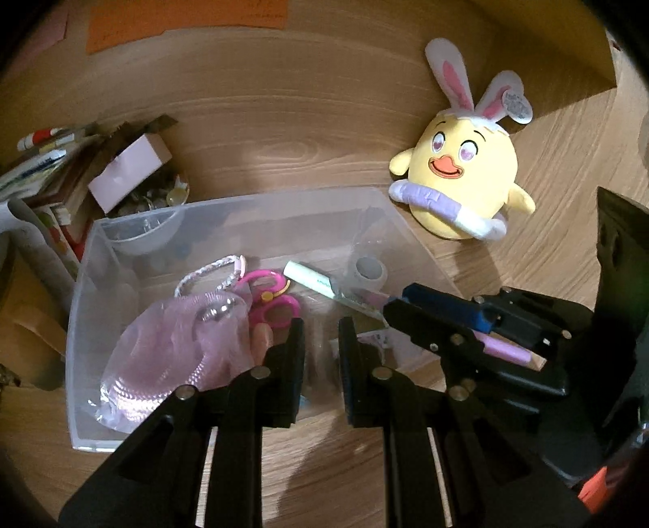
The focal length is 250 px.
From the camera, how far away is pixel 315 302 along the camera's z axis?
0.720 ft

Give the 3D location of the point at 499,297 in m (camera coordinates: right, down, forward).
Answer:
(0.112, 0.022, 0.129)

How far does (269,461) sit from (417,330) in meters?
0.132

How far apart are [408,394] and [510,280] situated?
0.351 meters

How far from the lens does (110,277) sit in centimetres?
14.5

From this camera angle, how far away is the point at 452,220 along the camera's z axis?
24.7 cm

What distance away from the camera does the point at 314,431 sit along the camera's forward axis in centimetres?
14.9

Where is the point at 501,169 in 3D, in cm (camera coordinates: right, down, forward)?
(21.1, -11.2, 22.6)

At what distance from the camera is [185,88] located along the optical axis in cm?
17.2

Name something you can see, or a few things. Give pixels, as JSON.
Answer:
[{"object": "braided cord", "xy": [207, 269]}]

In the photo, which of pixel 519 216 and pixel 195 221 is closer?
pixel 195 221

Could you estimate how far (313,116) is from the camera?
257mm

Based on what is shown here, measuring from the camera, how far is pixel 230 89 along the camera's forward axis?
19.5 centimetres

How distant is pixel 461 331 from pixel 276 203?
0.532ft

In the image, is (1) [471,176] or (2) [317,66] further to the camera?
(1) [471,176]

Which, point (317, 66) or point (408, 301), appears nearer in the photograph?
point (408, 301)

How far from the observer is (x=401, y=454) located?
4.5cm

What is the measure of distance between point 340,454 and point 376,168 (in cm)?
36.1
